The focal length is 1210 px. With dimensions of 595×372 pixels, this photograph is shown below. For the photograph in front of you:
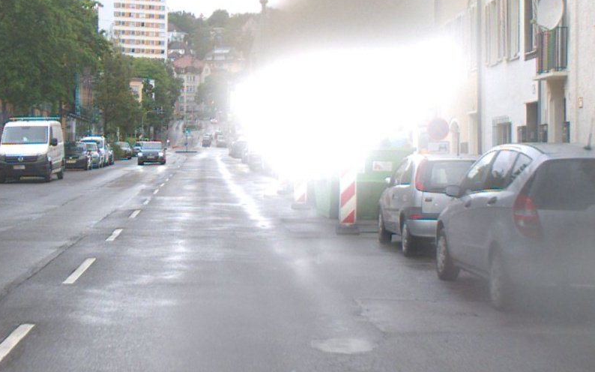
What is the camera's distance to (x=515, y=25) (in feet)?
104

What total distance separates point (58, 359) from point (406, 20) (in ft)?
132

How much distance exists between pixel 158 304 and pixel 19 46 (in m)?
52.7

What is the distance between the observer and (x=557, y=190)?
11.6 meters

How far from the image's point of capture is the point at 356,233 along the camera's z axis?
21.8 m

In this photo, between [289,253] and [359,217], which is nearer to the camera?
[289,253]

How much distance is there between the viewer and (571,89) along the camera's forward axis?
26.1m

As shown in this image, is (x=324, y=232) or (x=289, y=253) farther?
(x=324, y=232)

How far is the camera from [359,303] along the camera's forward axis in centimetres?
1220

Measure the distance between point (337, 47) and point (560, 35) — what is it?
43.8m

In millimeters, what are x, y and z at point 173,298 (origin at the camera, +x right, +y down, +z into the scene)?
(-1236, 1072, 12034)

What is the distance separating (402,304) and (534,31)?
1852 centimetres

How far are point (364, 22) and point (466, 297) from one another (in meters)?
45.9

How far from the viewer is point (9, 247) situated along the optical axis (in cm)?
1701

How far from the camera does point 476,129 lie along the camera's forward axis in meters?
36.4

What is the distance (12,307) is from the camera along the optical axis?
1124 cm

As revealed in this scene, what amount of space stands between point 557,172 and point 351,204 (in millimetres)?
10309

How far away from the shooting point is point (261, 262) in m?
15.5

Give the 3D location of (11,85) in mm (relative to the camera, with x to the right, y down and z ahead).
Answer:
(-15236, -5067, 63593)

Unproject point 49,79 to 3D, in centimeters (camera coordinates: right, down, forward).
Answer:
(-1325, -546, 6396)
